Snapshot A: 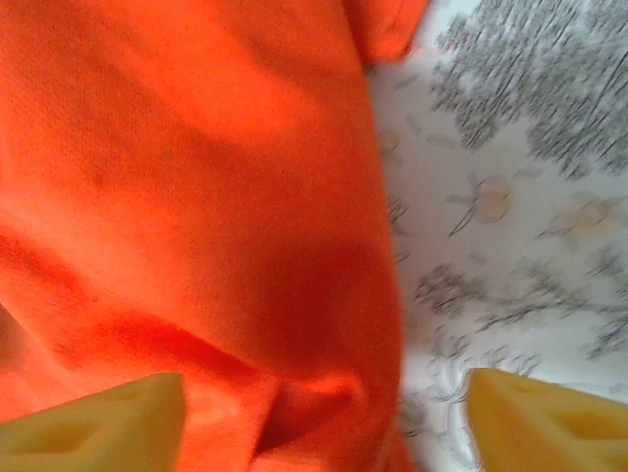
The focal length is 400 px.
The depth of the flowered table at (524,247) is 13 cm.
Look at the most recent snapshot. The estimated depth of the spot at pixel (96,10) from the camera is 13 cm.
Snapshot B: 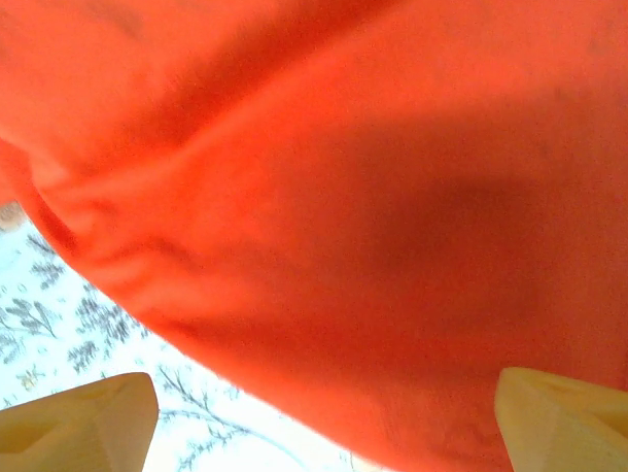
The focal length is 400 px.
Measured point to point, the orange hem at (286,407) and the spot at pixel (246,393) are 2 cm apart.
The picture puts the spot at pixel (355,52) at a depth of 17 cm.
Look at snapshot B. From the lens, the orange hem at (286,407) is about 16 cm away.
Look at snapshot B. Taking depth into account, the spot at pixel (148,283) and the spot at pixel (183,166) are 6 cm apart.
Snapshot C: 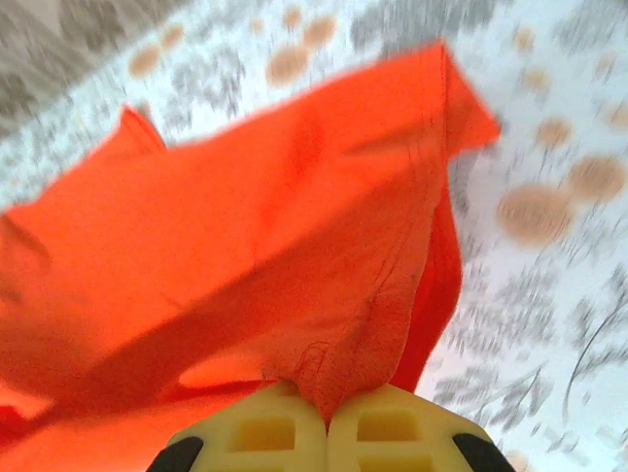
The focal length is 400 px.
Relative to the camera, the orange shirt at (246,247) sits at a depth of 25 cm.
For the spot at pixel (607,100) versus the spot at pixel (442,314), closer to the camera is the spot at pixel (442,314).
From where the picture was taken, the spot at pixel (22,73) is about 47 cm away.
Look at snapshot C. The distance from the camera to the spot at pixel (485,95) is 28 cm.
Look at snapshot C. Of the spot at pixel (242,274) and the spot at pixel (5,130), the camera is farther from the spot at pixel (5,130).
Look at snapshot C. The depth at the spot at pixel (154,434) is 21 cm.
